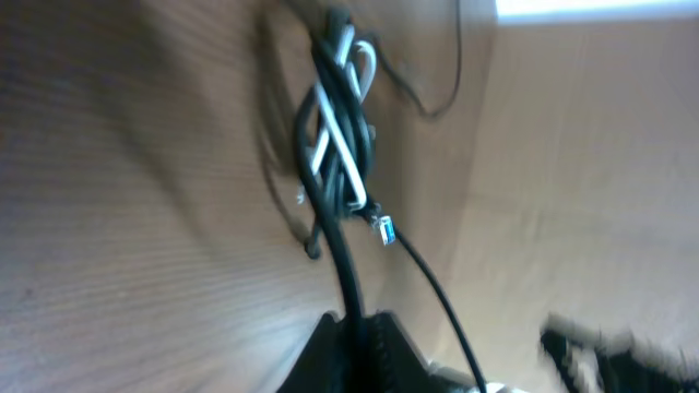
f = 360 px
1. Estimate the camera's range to the spot at pixel (58, 115). Tell me briefly.
Around 0.104 m.
2. In this picture, how far from the camera is the spot at pixel (175, 74)? Tell me briefly.
It's roughly 0.135 m from the lens.
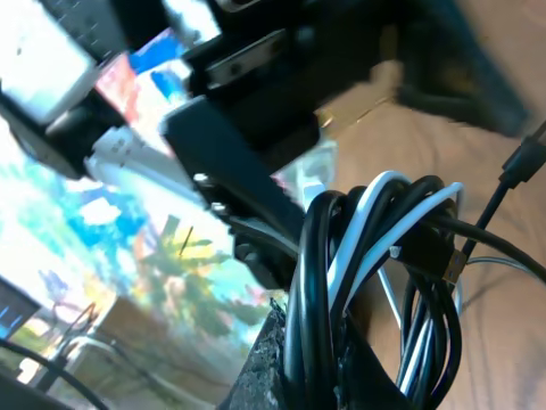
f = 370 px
3. Estimate the camera's range to the spot at pixel (216, 293). Tell me briefly.
Around 1.429 m.
4. In this picture, how far from the camera is the spot at pixel (284, 57)? Tell me briefly.
It's roughly 0.157 m from the lens.
